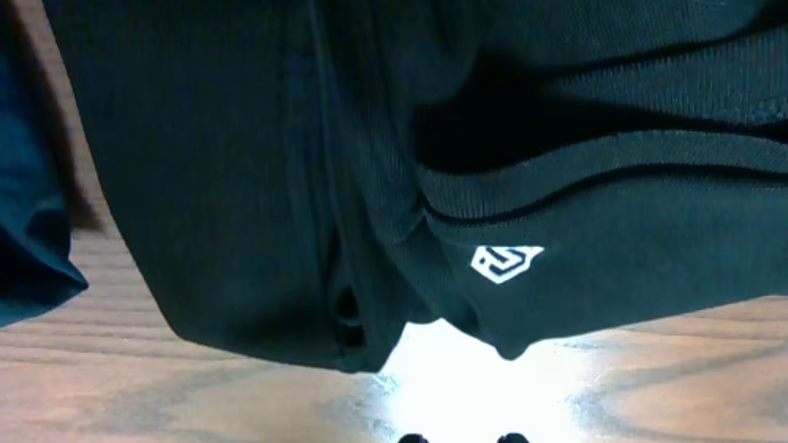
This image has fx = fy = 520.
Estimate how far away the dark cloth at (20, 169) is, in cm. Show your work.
Physical size ≈ 7.3 cm
Edges: (20, 45), (20, 318)
Apparent size = 318 − 45 = 273 px
Distance from the camera = focal length × physical size ÷ apparent size = 520 × 7.3 ÷ 273 = 13.9 cm
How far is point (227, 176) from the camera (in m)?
0.15
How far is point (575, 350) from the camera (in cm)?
22.0
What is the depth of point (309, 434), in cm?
24.3
